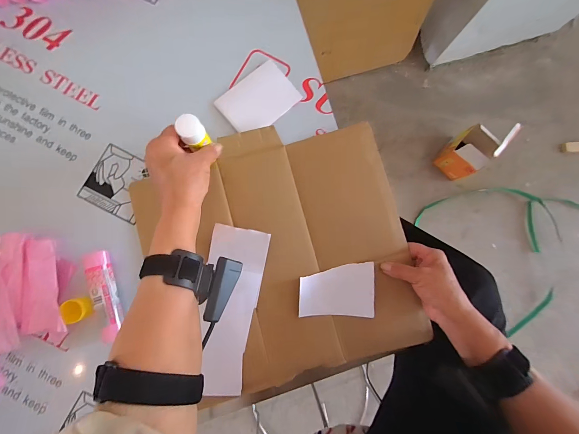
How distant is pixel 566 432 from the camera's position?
263 millimetres

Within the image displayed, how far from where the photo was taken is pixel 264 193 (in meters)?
0.413

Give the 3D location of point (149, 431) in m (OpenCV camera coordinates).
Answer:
(-0.096, 0.147, 0.188)

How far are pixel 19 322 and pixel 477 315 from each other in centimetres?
56.7

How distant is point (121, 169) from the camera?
40.2 cm

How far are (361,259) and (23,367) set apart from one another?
0.485m

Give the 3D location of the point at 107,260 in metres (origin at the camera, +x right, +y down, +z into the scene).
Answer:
(-0.250, 0.059, 0.376)

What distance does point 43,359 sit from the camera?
0.371m

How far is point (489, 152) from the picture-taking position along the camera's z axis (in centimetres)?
74.8

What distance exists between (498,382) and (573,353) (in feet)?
2.999

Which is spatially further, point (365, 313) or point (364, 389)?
point (364, 389)

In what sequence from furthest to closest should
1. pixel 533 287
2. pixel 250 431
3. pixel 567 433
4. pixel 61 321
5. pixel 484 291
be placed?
pixel 533 287, pixel 250 431, pixel 484 291, pixel 61 321, pixel 567 433

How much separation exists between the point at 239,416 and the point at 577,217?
1.214 m

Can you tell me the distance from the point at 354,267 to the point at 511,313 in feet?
2.649

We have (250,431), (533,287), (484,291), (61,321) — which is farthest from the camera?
(533,287)

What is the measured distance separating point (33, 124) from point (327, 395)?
94.1 centimetres

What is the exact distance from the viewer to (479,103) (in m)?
0.942

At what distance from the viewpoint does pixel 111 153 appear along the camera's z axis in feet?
1.319

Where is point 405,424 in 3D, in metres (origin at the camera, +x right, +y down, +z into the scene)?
(0.162, 0.290, 0.383)

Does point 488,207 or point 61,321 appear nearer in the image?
point 61,321

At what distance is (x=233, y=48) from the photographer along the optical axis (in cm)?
57.5

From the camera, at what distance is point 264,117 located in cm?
42.3

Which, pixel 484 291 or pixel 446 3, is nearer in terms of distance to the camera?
pixel 484 291
